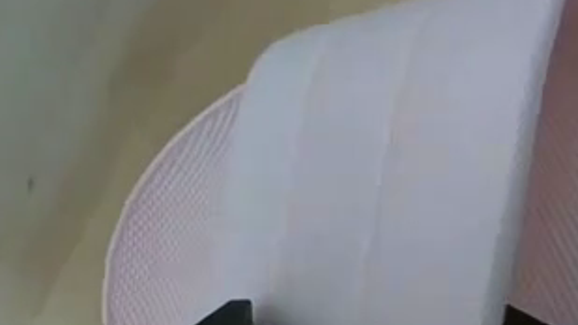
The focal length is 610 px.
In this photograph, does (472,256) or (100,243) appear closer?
(472,256)

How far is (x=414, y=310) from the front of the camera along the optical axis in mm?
89

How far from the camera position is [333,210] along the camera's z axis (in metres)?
0.10

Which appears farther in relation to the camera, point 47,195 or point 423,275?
point 47,195

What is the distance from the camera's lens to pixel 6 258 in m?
0.24

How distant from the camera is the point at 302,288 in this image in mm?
106

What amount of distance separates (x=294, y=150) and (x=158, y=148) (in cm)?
10.1

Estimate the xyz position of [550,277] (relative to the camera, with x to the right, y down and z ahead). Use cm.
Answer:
(5.3, 2.3, 11.9)

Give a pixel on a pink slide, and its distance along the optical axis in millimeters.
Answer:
(451, 249), 87 millimeters

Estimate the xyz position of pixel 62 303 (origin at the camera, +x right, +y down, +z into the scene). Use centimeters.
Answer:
(-8.1, 5.1, 21.6)

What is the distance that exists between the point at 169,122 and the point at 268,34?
0.04 m

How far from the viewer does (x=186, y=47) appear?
0.21m

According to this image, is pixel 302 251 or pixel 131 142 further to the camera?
pixel 131 142

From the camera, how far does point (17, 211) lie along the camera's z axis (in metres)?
0.24

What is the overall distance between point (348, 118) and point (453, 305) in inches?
1.49

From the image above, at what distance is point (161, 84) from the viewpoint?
21.0cm

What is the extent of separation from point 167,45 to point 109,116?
34mm

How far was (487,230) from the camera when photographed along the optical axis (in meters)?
0.08
